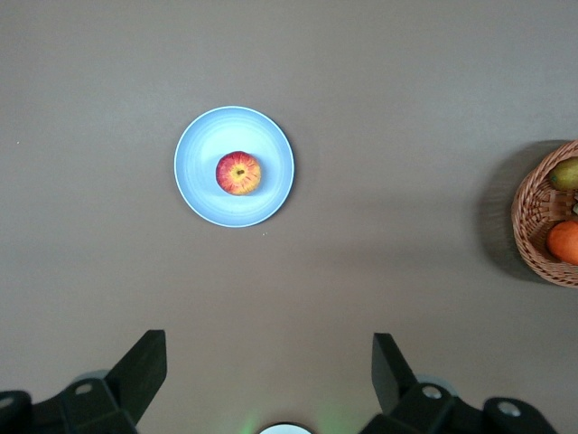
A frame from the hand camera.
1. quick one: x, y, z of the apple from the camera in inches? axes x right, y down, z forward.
(-3.3, -3.2, 21.2)
